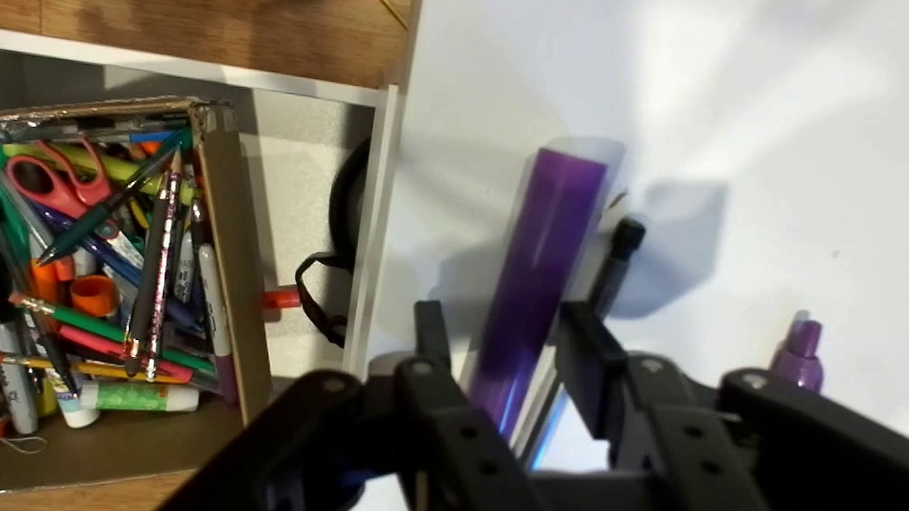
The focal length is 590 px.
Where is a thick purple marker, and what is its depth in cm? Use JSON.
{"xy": [569, 177], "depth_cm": 16.2}
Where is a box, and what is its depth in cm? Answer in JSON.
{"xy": [137, 444], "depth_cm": 42.6}
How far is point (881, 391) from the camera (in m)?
0.203
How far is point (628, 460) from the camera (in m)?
0.122
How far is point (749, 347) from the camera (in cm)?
19.6
